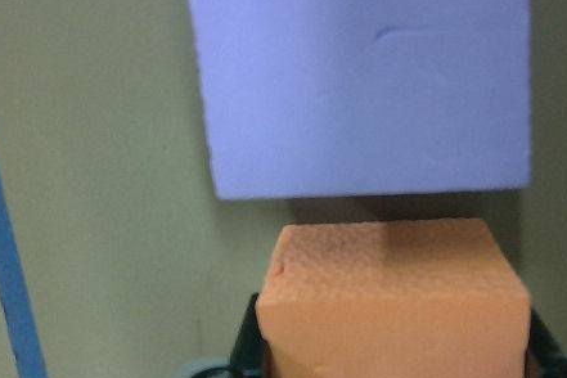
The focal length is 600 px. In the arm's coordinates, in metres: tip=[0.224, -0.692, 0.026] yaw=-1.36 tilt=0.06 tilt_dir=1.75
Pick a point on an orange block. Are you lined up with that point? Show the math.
Orange block: pixel (394, 323)
Going straight down, the gripper lands at: (389, 322)
Offset right in the picture ≈ 0.002 m
Offset up in the picture ≈ 0.015 m
Picture right, in the arm's axes = (cos(yaw), sin(yaw)) = (cos(-1.36), sin(-1.36)) = (0.209, -0.978)
Picture up, in the arm's axes = (-sin(yaw), cos(yaw)) = (0.978, 0.209)
Move = offset right × picture right + offset up × picture up = 0.002 × (0.209, -0.978) + 0.015 × (0.978, 0.209) = (0.015, 0.001) m
Target = tip + move = (0.224, -0.692) + (0.015, 0.001) = (0.239, -0.691) m
Length of the move = √(0.015² + 0.001²) = 0.015 m
Lined up (within 0.02 m)? 0.015 < 0.02, so yes
